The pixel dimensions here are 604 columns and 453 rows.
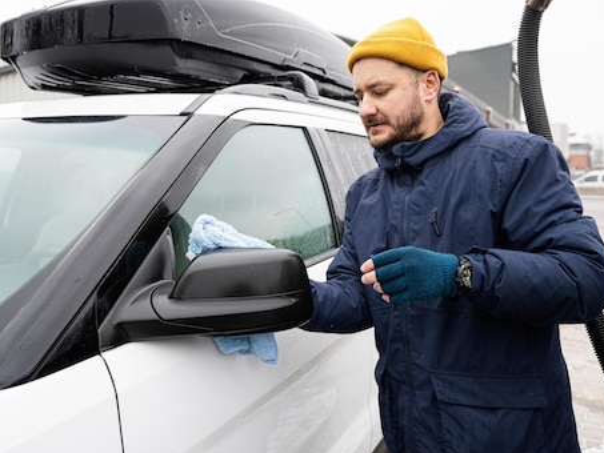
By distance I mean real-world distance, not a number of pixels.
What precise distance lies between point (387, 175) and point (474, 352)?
578mm

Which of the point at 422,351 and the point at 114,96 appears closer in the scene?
the point at 422,351

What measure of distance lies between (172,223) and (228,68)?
45.1 inches

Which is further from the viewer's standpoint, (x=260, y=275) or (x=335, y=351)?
(x=335, y=351)

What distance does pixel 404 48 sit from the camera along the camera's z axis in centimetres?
163

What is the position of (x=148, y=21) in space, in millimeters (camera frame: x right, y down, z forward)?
(-548, -731, 1974)

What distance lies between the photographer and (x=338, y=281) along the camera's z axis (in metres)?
1.76

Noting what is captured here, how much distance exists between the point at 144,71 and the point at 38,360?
1399 millimetres

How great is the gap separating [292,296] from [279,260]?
9cm

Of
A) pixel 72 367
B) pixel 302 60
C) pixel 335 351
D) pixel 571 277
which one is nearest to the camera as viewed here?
pixel 72 367

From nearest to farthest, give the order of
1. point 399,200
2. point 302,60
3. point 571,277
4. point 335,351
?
point 571,277 < point 399,200 < point 335,351 < point 302,60

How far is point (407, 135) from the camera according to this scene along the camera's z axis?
1668 millimetres

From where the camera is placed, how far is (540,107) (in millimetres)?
2422

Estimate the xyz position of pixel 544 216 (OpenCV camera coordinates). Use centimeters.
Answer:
(62, -3, 145)

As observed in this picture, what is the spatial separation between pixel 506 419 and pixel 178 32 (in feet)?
5.33

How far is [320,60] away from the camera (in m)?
2.91

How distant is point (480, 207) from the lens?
1.50 m

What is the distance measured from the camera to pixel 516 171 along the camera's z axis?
1485 mm

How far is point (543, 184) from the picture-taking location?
4.84ft

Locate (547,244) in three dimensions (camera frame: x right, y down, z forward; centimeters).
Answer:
(62, 5, 144)

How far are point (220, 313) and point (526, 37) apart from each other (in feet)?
6.26

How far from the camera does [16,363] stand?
1.03 metres

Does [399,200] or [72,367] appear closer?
[72,367]
